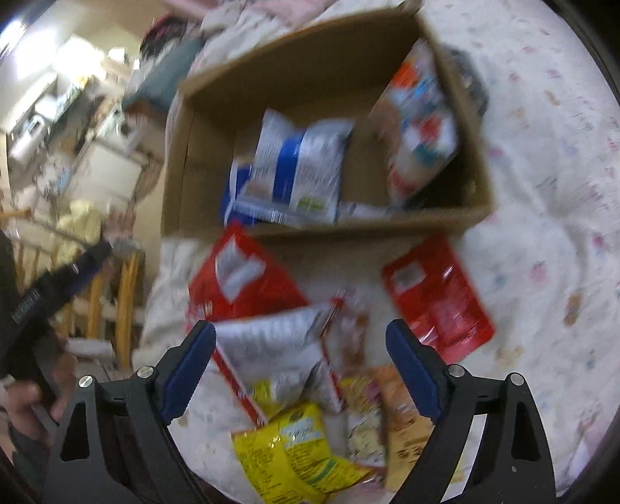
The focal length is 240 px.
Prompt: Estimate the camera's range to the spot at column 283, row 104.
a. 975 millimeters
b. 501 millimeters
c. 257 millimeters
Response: c. 257 millimeters

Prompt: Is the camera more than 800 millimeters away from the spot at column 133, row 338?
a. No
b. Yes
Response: b. Yes

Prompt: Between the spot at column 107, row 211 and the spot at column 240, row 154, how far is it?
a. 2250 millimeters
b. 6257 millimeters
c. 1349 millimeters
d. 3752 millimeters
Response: a. 2250 millimeters

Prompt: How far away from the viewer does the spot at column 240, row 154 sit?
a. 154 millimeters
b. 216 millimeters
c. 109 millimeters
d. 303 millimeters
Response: d. 303 millimeters

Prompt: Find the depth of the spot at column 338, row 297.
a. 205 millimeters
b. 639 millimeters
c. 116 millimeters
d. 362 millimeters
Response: a. 205 millimeters

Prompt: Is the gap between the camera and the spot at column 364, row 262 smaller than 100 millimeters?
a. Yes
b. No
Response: b. No

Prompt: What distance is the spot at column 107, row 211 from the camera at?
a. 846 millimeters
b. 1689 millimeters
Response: b. 1689 millimeters

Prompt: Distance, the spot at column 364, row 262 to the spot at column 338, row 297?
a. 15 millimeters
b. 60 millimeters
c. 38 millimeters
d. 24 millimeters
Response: c. 38 millimeters

